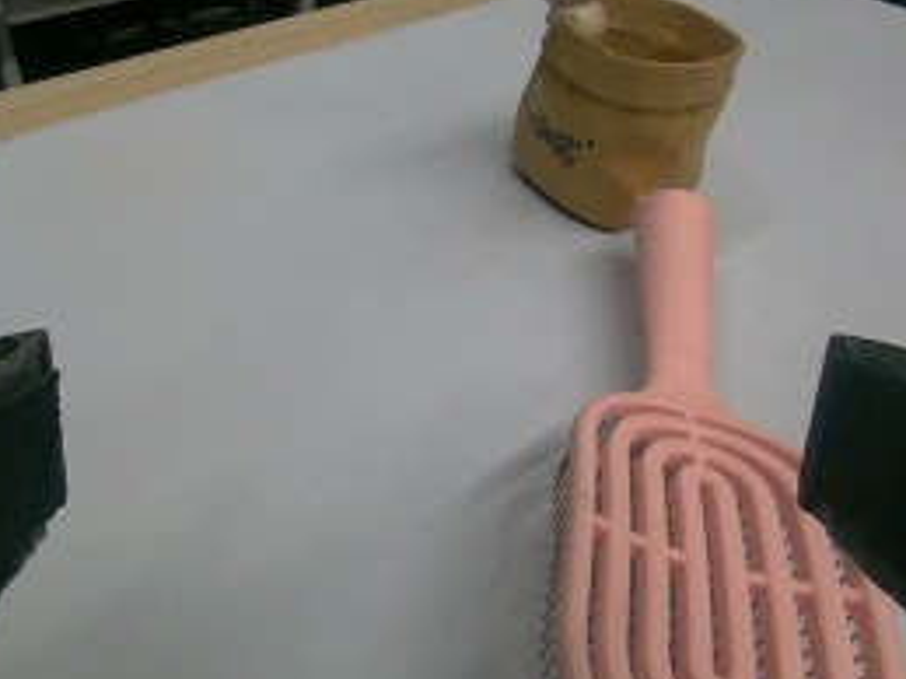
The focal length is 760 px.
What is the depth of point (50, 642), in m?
0.191
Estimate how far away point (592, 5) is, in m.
0.304
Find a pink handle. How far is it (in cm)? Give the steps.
Pixel: (676, 215)
Endpoints: (643, 298), (712, 297)
Size in pixels = sqrt((712 - 643)^2 + (298 - 297)^2) = 69 px
Physical size ≈ 2.4 cm
Distance = focal length * physical size / size in pixels = 760 * 2.4 / 69 = 26.4 cm
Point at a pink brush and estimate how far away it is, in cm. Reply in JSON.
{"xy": [722, 624], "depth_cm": 16.7}
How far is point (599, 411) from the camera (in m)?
0.207
